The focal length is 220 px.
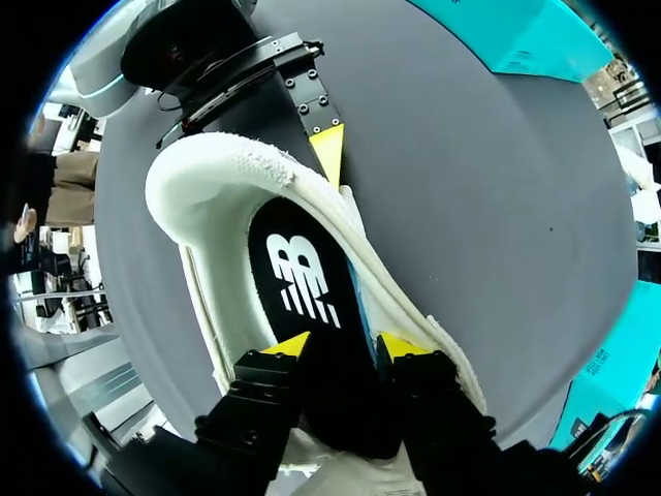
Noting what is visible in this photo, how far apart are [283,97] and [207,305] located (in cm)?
17.6

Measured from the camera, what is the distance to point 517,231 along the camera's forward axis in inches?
5.54

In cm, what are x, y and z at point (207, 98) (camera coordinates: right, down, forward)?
(-8.9, -9.9, 8.9)

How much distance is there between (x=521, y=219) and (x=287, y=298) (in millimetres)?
192

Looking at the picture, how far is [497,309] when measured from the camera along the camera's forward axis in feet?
0.479

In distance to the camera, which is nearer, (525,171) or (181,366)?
(525,171)

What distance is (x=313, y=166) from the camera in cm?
15.2

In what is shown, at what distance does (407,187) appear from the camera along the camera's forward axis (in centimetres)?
14.8

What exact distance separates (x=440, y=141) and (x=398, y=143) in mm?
35

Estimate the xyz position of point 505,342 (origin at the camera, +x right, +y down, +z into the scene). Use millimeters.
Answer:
(144, 80, 146)

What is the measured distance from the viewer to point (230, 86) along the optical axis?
0.091 metres

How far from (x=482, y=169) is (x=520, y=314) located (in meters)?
0.131

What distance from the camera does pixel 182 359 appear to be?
177mm

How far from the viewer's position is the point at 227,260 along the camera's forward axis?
0.098m

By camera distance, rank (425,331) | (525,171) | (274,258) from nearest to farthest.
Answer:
(425,331) → (274,258) → (525,171)

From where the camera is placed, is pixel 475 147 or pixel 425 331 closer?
pixel 425 331

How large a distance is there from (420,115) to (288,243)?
0.471 feet

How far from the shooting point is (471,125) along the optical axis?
139mm

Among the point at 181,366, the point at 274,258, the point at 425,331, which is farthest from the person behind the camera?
the point at 181,366

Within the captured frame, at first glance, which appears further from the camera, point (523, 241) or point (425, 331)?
point (523, 241)

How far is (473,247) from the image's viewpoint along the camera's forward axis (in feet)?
0.478

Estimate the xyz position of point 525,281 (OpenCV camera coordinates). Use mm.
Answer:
(157, 24, 142)

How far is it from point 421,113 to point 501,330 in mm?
196
